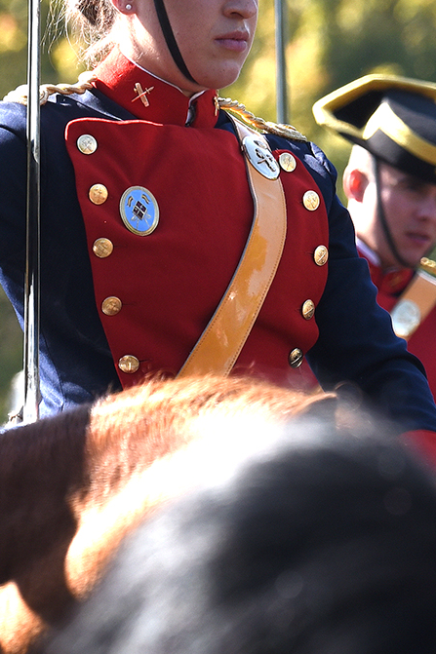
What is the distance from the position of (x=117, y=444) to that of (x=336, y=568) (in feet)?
7.21

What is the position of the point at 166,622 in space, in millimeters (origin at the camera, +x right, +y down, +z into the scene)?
(-32, 183, 2419)

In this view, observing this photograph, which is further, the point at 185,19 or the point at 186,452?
the point at 185,19

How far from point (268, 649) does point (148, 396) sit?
2.30 metres

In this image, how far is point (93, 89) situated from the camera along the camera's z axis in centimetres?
651

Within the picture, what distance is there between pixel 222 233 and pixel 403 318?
235 inches

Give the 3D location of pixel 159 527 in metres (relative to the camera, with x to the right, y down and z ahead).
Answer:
(-0.04, 0.13, 2.53)

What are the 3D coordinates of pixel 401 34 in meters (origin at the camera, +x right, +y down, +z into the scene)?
(1.75, -2.79, 37.21)

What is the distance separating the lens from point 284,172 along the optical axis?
6588 millimetres

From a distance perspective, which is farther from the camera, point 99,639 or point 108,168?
point 108,168

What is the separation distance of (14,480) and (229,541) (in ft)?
7.52

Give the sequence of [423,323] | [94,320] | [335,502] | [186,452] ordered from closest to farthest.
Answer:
[335,502] → [186,452] → [94,320] → [423,323]

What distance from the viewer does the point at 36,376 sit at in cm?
607

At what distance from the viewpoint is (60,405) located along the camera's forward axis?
6131mm

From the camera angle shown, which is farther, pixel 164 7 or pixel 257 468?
pixel 164 7

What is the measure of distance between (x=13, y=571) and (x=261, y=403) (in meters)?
0.45

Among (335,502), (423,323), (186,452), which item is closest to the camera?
(335,502)

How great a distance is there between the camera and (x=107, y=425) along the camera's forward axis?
15.2ft

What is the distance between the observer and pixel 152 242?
611 centimetres

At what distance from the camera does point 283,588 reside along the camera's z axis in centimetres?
237

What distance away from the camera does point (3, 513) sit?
468 cm

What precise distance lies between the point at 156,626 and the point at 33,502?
7.29 ft

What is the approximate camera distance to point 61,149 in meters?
6.16
